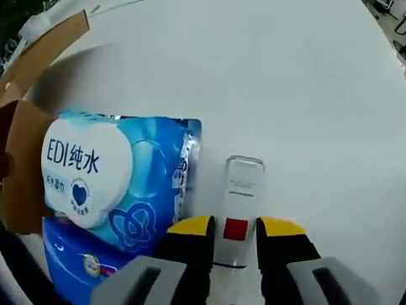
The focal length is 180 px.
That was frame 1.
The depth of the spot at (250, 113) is 15.8 centimeters.
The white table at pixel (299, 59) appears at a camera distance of 16.4 centimeters.
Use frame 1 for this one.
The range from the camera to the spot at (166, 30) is 20.5 centimeters.
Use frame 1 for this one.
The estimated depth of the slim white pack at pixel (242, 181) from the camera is 11.5 centimeters.
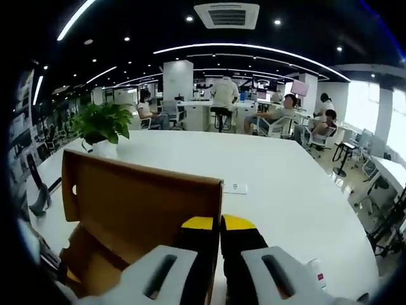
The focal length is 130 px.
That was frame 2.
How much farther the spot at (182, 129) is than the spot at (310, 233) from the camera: 298.2 centimeters.
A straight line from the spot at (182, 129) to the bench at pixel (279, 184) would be 305.3 centimeters long.
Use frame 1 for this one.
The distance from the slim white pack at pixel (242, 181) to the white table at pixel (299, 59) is 16.1 centimeters.
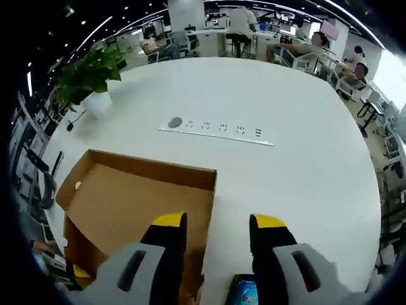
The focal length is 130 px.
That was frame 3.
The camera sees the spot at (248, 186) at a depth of 23.6 centimeters.
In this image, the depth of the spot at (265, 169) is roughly 25.0 centimeters.
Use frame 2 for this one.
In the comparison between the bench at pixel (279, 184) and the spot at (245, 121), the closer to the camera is the bench at pixel (279, 184).
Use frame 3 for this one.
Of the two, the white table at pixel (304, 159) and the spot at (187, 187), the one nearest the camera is the spot at (187, 187).
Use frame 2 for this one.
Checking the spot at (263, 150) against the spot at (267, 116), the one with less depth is the spot at (263, 150).
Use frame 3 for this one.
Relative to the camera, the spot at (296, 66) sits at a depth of 145.6 centimeters.
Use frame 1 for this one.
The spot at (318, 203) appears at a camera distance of 13.1 centimeters.
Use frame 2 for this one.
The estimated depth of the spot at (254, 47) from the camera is 285.0 centimeters.
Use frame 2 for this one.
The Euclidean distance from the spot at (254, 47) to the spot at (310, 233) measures 437.3 centimeters.
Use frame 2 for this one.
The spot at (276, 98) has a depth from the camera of 282.5 centimeters.
